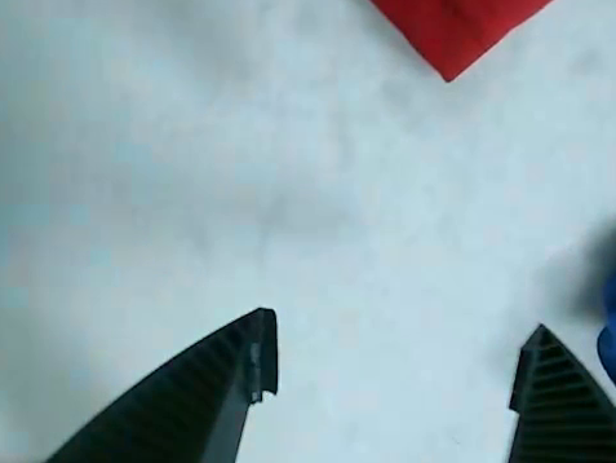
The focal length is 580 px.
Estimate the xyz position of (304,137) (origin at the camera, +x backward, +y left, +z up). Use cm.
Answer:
(-15.3, 0.1, 2.4)

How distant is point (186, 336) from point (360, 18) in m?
0.116

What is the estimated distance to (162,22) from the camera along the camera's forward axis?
14.2 cm

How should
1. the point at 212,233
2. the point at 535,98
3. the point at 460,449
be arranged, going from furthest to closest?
the point at 460,449
the point at 212,233
the point at 535,98

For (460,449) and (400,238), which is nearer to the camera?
(400,238)

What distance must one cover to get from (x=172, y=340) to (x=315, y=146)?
8.7 cm

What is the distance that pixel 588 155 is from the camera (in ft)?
0.481

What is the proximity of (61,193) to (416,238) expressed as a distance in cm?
10.3

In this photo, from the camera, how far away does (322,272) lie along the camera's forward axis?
6.88 inches

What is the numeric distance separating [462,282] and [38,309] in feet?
0.455

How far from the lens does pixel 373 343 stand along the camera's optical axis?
0.613 feet

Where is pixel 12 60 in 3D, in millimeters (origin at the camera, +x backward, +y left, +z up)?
(-151, 76, 44)

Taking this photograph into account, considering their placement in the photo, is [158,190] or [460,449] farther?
[460,449]

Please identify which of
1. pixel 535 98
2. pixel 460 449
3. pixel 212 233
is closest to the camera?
pixel 535 98

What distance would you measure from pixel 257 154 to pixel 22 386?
5.31 inches

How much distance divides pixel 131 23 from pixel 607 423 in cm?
13.1

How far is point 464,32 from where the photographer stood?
0.429 ft

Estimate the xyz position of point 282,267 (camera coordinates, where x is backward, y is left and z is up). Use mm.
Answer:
(-175, 8, -11)

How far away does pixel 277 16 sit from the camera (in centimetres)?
13.8

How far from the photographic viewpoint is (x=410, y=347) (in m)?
0.186

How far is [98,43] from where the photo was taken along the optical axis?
146 mm

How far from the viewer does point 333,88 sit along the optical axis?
0.476ft

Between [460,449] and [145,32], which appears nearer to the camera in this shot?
[145,32]
